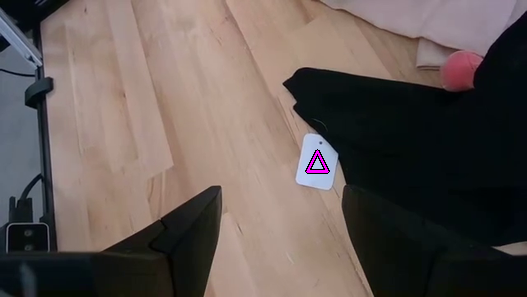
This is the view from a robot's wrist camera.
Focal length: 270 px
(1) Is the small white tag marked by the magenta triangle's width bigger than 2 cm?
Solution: yes
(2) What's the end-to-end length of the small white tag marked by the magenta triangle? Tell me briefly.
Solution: around 5.0 cm
